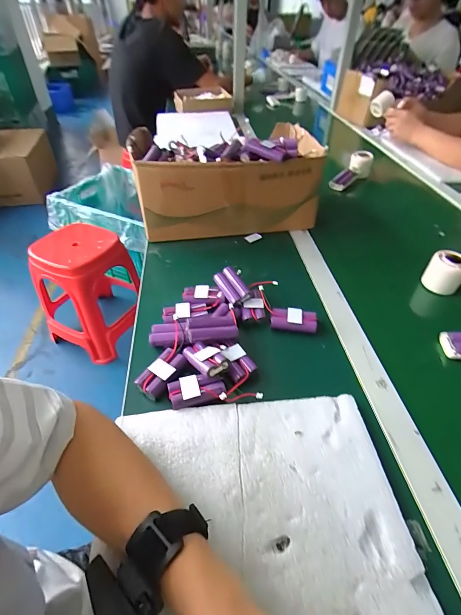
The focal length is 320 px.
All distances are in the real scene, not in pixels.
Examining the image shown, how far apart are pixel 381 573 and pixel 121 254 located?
116.6 centimetres

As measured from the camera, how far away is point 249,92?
193.3cm

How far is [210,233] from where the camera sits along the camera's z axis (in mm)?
660

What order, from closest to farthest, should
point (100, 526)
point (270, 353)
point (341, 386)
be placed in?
point (100, 526) → point (341, 386) → point (270, 353)

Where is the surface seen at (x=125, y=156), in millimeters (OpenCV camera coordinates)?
(-603, -862, 1860)

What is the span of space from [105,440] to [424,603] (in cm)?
29.9

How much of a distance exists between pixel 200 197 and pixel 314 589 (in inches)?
21.52

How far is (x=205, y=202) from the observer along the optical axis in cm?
59.0

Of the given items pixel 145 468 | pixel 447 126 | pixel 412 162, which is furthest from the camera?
pixel 447 126

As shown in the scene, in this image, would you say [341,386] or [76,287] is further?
[76,287]

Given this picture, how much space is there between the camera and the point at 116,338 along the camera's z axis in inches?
51.62

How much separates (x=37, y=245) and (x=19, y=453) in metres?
1.150

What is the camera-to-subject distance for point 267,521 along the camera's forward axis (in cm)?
29.8

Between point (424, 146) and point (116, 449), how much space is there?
124.0 cm

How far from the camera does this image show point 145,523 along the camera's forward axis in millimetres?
241

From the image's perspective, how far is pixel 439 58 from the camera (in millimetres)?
1542

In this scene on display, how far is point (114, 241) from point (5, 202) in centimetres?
144.9

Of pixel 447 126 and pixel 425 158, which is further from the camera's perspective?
pixel 447 126

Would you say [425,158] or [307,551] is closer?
[307,551]

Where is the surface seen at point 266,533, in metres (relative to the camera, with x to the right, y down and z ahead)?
(0.032, 0.204, 0.292)

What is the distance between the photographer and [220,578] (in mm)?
221

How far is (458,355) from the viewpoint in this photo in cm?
44.4

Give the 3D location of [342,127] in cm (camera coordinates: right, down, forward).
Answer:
(49.3, -78.7, 142.4)
